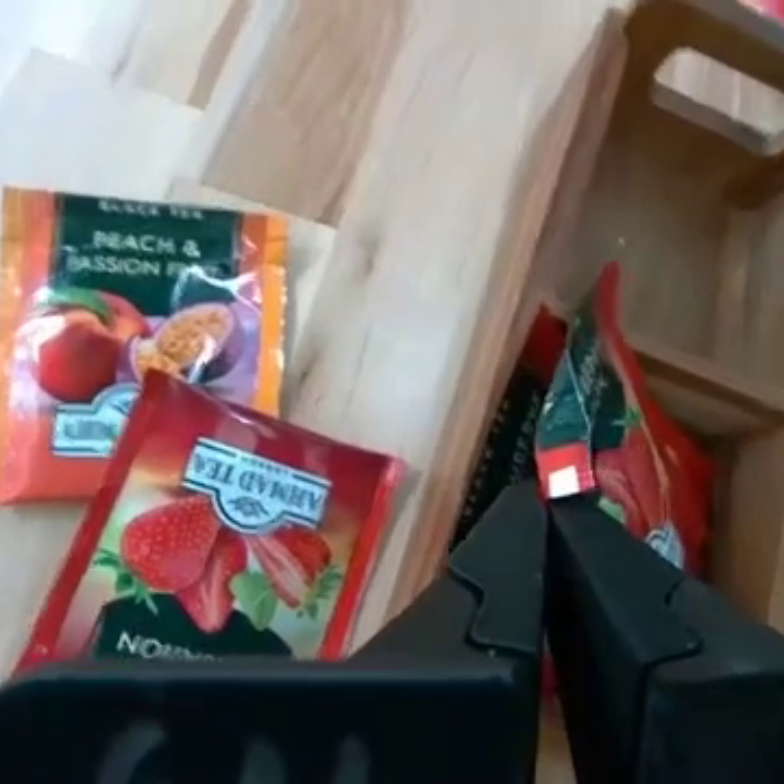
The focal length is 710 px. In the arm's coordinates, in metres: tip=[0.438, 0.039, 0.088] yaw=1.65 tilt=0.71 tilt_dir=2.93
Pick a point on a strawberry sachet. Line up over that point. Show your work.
Strawberry sachet: pixel (234, 523)
Where the gripper would land: (456, 568)
Error right in the image ≈ -0.055 m
Error up in the image ≈ 0.008 m
Image right, in the arm's axes = (cos(yaw), sin(yaw)) = (cos(1.65), sin(1.65)) = (-0.079, 0.997)
Image up, in the arm's axes = (-sin(yaw), cos(yaw)) = (-0.997, -0.079)
Move = error right × image right + error up × image up = -0.055 × (-0.079, 0.997) + 0.008 × (-0.997, -0.079) = (-0.004, -0.055) m
Target = tip + move = (0.438, 0.039) + (-0.004, -0.055) = (0.434, -0.016) m
Distance to move = √((-0.004)² + (-0.055)²) = 0.055 m
Lined up before the move (within 0.02 m)? 0.055 ≥ 0.02, so no
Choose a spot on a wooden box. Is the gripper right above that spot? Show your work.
Wooden box: pixel (689, 197)
Where the gripper would land: (456, 568)
Error right in the image ≈ 0.065 m
Error up in the image ≈ 0.108 m
Image right, in the arm's axes = (cos(yaw), sin(yaw)) = (cos(1.65), sin(1.65)) = (-0.079, 0.997)
Image up, in the arm's axes = (-sin(yaw), cos(yaw)) = (-0.997, -0.079)
Move = error right × image right + error up × image up = 0.065 × (-0.079, 0.997) + 0.108 × (-0.997, -0.079) = (-0.113, 0.056) m
Target = tip + move = (0.438, 0.039) + (-0.113, 0.056) = (0.325, 0.095) m
Distance to move = √((-0.113)² + 0.056²) = 0.126 m
Lined up (within 0.02 m)? 0.126 ≥ 0.02, so no
